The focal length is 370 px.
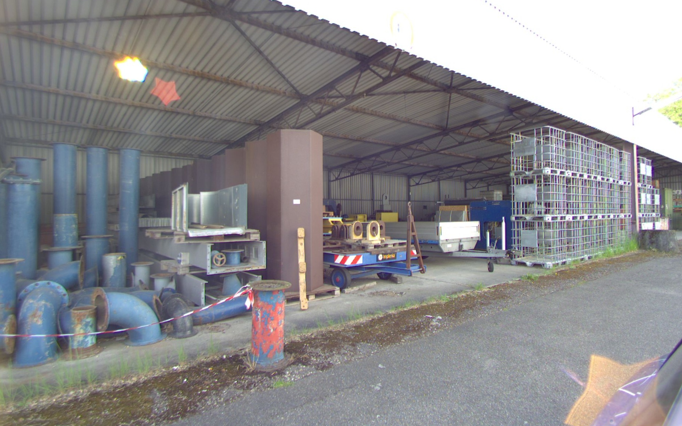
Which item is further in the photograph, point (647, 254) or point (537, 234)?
point (647, 254)

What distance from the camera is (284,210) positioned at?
5.91 meters

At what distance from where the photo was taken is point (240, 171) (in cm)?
746

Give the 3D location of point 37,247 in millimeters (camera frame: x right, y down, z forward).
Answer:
(-4244, 470, 5103)

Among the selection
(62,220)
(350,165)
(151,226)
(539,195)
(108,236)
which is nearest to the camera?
(62,220)

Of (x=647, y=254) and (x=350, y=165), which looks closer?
(x=647, y=254)

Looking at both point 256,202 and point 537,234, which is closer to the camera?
point 256,202

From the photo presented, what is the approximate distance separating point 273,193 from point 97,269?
2998 mm

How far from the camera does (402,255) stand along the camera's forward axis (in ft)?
23.8

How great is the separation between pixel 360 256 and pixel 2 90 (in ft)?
35.4

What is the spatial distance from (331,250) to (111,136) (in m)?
12.0

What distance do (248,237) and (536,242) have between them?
744 cm

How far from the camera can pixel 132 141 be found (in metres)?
15.0

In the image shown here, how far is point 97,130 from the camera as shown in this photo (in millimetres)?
13448

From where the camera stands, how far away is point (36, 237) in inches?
202

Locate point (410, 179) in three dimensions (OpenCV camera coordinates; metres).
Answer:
(5.11, -2.43, 27.74)

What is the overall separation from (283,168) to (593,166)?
11726 millimetres

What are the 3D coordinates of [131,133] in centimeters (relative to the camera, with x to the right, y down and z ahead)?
(-810, -294, 1412)

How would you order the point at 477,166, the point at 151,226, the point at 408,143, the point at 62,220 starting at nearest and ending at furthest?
the point at 62,220 → the point at 151,226 → the point at 408,143 → the point at 477,166

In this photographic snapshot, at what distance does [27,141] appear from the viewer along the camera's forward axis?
45.1ft

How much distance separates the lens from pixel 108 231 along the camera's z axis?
6413 mm

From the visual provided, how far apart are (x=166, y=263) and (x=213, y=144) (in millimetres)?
11529

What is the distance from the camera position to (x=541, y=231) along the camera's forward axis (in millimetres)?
10950
